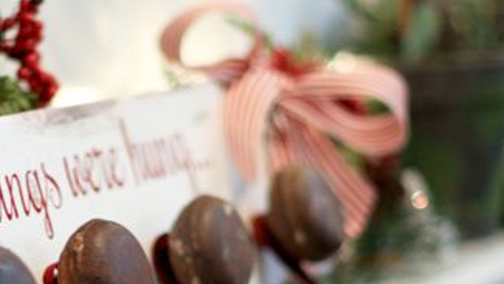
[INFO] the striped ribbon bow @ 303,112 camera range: 147.7 centimetres
